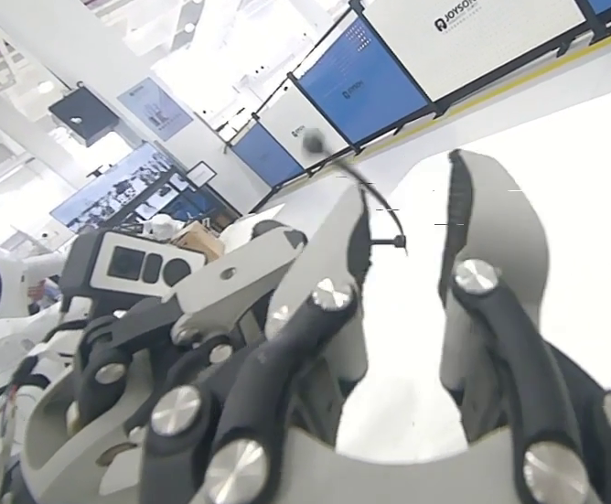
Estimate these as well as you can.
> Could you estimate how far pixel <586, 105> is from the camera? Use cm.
roughly 38 centimeters
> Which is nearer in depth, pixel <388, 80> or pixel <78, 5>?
pixel <388, 80>
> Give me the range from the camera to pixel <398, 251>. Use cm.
roughly 50 centimeters
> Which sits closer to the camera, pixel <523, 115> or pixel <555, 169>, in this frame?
pixel <555, 169>
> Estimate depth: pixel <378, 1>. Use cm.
roughly 251 centimeters
